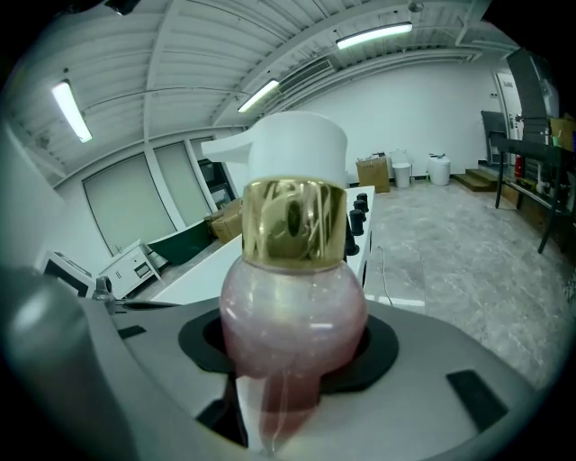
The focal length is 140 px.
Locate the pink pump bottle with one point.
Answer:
[292, 302]

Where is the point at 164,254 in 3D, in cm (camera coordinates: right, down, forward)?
(-210.5, 43.9, 182.9)

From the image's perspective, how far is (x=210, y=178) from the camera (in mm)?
3096

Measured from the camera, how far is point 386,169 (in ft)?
6.067

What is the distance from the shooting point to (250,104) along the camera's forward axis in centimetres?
214.5

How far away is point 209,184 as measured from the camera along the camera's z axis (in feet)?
10.158

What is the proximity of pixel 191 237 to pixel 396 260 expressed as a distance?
2879 mm

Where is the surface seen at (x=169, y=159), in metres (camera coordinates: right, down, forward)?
(-2.609, -1.526, 2.251)

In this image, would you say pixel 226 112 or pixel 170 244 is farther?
pixel 226 112

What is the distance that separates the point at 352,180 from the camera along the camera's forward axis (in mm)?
2927

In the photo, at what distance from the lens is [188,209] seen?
8.850 feet

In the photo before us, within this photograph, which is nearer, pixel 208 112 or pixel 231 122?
pixel 208 112

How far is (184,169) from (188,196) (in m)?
0.645

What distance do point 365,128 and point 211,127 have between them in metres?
3.502

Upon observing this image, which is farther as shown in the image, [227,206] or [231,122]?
[231,122]

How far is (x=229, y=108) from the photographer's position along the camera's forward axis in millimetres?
2374

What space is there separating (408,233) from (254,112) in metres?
4.291

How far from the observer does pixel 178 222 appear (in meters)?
2.426
